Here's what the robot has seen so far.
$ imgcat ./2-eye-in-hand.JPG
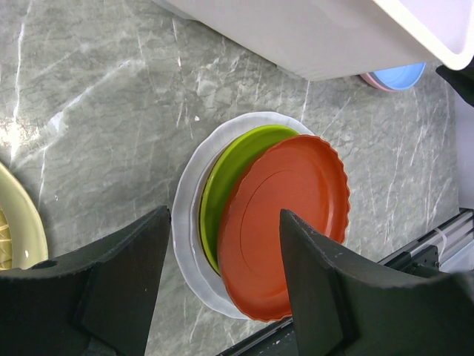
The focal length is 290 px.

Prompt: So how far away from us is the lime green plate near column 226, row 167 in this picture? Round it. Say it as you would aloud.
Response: Twenty-three centimetres

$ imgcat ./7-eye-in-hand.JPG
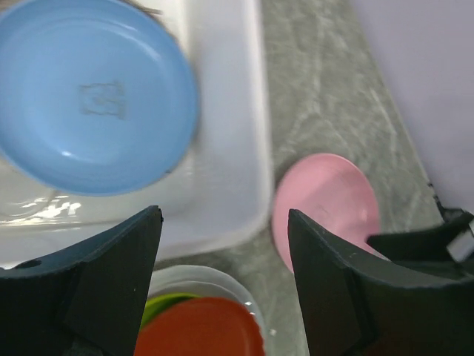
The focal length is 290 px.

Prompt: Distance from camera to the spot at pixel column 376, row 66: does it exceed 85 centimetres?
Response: No

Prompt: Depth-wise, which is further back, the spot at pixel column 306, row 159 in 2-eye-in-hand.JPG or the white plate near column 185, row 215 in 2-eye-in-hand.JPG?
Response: The spot at pixel column 306, row 159 in 2-eye-in-hand.JPG

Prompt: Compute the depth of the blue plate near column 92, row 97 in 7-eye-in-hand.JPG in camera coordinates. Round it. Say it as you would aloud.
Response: Thirty centimetres

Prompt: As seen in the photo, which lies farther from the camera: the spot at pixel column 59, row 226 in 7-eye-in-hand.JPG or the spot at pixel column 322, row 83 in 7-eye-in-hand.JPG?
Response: The spot at pixel column 322, row 83 in 7-eye-in-hand.JPG

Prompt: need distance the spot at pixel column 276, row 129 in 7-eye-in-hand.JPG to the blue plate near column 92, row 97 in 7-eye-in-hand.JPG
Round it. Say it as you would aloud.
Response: Twenty-five centimetres

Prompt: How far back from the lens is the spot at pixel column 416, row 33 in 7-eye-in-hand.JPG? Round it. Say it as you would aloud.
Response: Fifty-one centimetres

